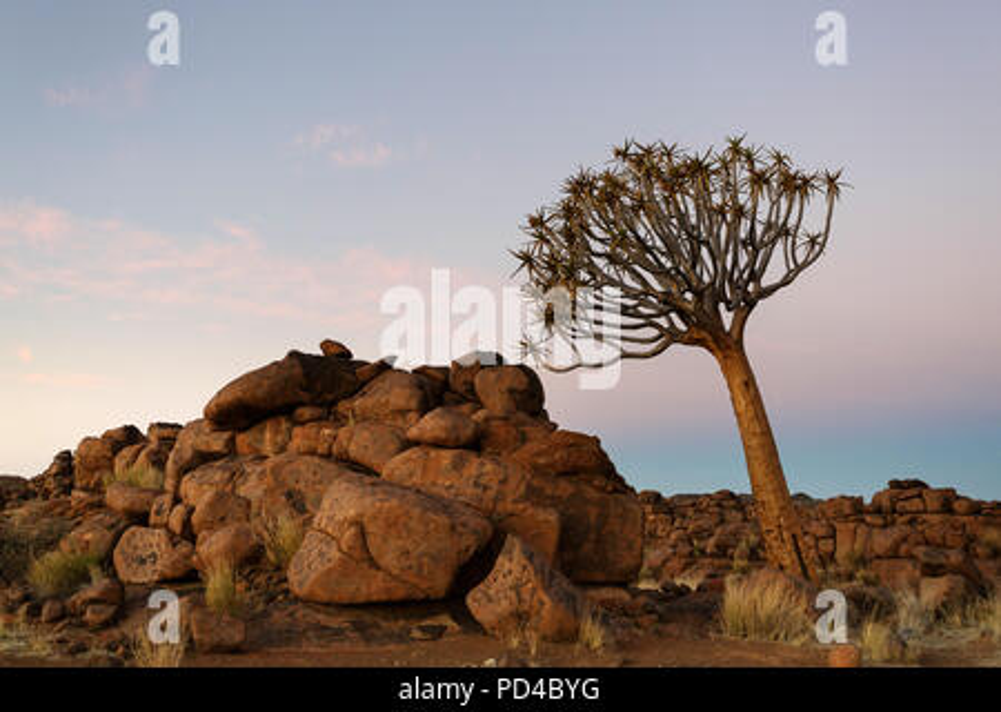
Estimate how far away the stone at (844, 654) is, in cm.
867.2
